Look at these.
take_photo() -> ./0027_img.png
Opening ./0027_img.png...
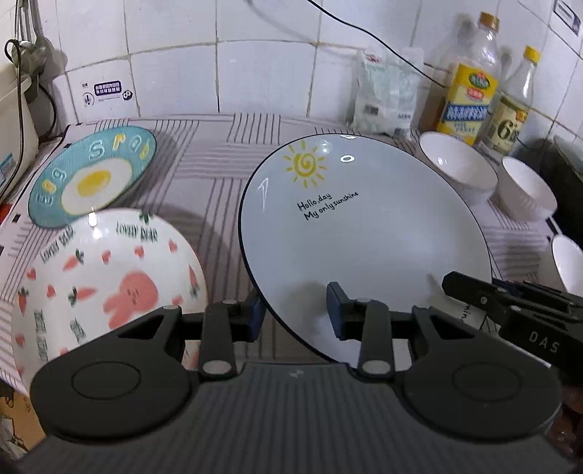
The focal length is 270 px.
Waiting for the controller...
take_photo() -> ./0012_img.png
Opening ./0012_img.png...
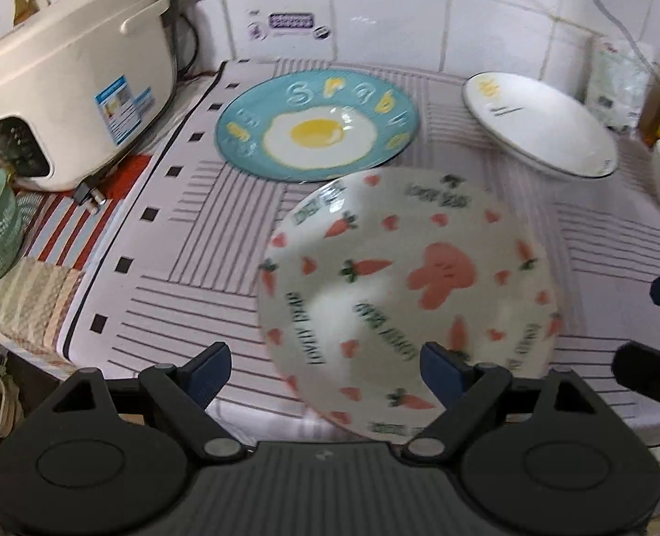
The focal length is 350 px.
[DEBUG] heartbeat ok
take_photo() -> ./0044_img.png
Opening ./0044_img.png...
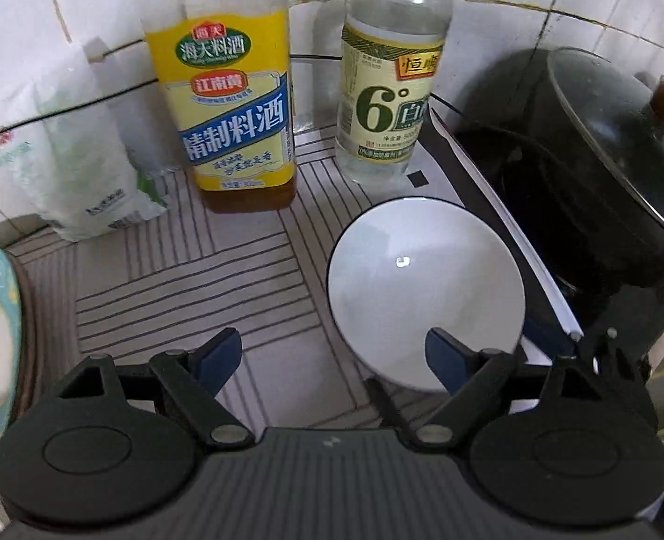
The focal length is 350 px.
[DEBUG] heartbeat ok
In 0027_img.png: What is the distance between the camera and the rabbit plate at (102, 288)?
7.6 inches
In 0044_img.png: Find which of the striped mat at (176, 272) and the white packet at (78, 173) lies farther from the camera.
The striped mat
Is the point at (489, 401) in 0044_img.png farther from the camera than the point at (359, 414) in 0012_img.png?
No
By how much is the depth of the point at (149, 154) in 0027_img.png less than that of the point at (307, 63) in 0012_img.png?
4.5 inches
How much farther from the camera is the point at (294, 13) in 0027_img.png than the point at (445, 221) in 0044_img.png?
3.5 inches
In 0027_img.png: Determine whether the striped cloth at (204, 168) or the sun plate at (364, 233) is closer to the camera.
The sun plate
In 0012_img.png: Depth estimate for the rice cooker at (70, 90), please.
8.9 inches
